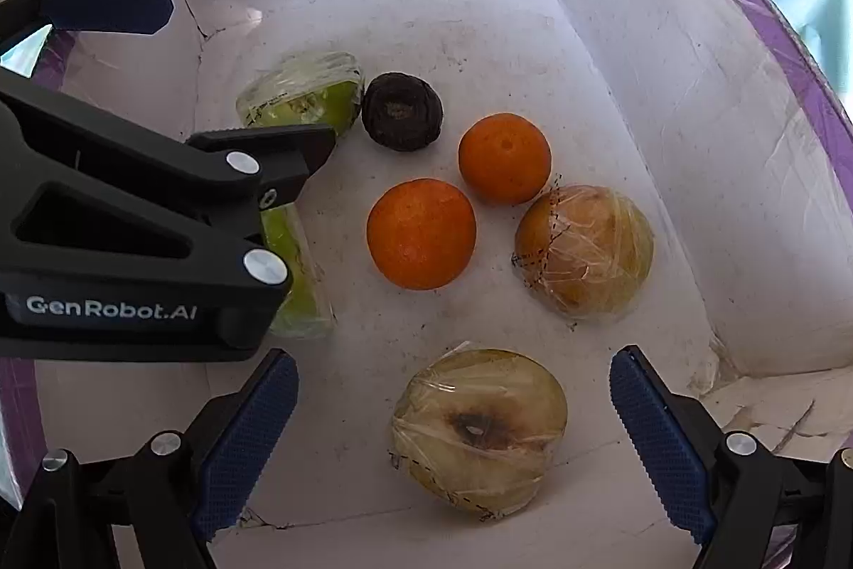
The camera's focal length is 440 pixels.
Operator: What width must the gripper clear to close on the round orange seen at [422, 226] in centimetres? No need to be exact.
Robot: 4 centimetres
